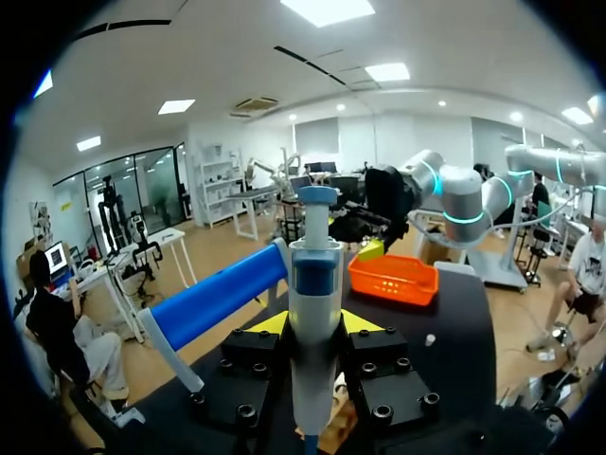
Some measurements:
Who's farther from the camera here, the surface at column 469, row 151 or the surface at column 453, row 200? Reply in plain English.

That would be the surface at column 469, row 151.

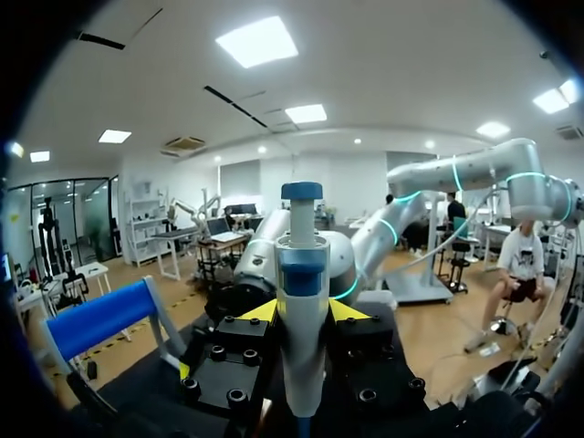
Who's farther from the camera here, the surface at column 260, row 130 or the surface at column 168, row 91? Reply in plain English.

That would be the surface at column 260, row 130.

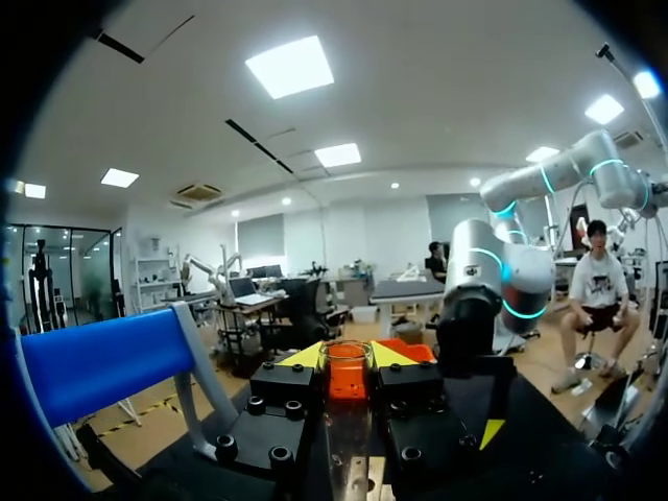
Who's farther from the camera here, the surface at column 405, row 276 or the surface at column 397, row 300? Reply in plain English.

That would be the surface at column 405, row 276.

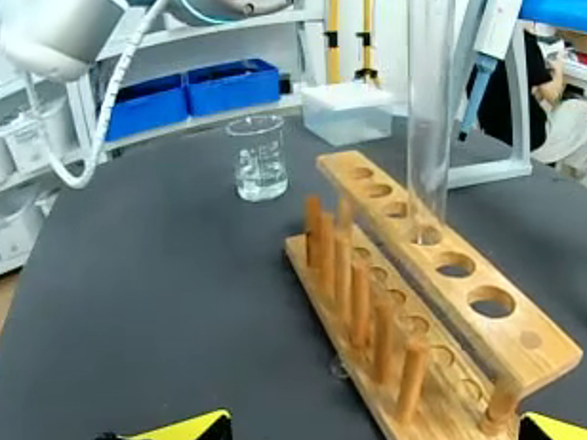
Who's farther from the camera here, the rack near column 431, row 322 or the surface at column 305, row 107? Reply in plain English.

That would be the surface at column 305, row 107.

